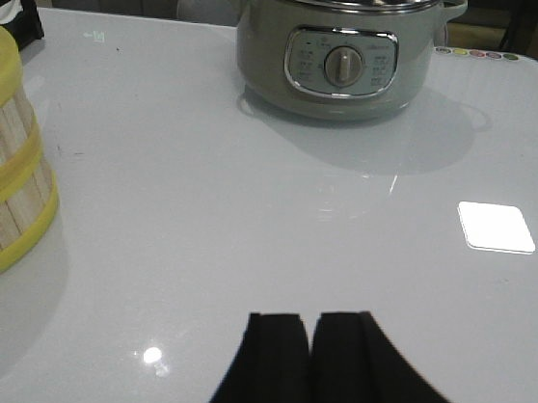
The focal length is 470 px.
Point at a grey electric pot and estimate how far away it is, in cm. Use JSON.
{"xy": [324, 60], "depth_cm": 50.0}
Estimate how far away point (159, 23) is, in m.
0.773
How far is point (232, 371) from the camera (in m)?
0.095
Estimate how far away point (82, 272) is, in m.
0.376
